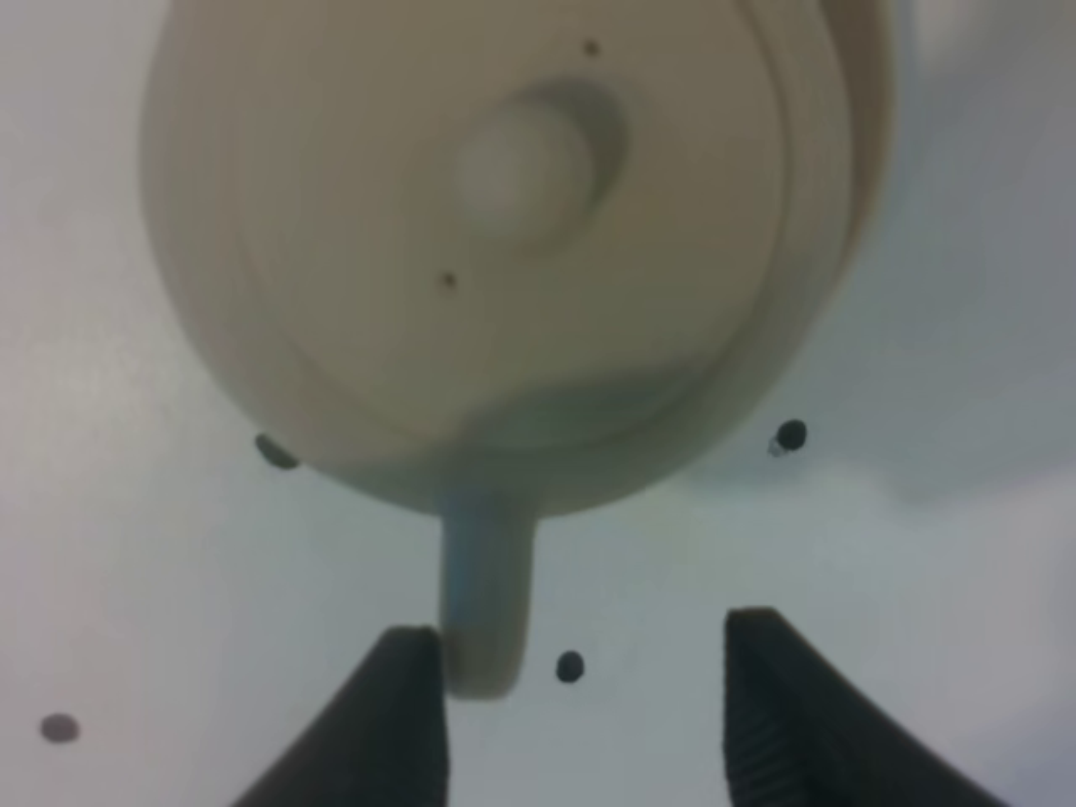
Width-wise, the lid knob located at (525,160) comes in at 0.022 meters.
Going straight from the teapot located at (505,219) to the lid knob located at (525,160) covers 0.010 meters.
